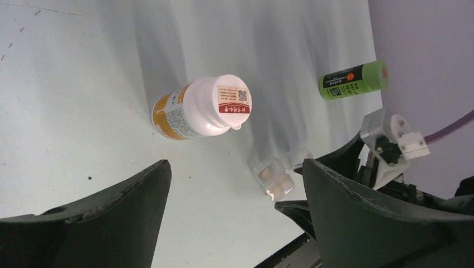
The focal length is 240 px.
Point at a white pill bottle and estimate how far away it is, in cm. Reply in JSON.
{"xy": [206, 109], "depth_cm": 17.6}
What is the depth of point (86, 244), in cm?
6.7
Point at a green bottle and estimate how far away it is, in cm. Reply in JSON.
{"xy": [361, 79], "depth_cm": 40.0}
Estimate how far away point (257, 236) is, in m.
0.329
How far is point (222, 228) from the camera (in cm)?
29.3
